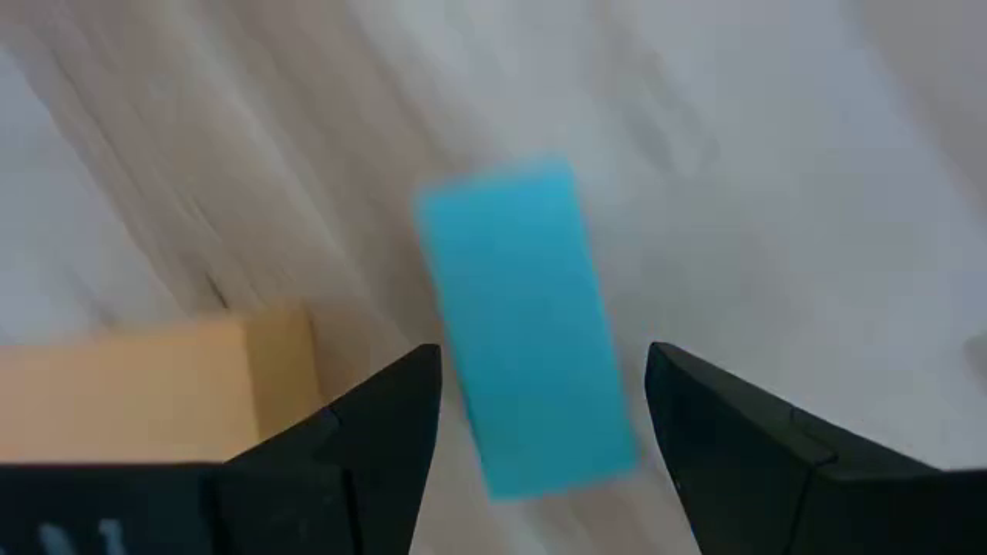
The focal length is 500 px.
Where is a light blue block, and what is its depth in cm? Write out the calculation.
Location: (501, 232)
Edge pixels: (453, 347), (603, 312)
Apparent size = sqrt((603 - 453)^2 + (347 - 312)^2) = 154 px
True size: about 2.9 cm
Depth = focal length * true size / apparent size = 500 * 2.9 / 154 = 9.4 cm
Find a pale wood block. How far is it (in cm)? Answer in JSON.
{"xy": [176, 393], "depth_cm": 9.7}
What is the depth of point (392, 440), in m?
0.072
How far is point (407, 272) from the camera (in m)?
0.124
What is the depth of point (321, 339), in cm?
12.6
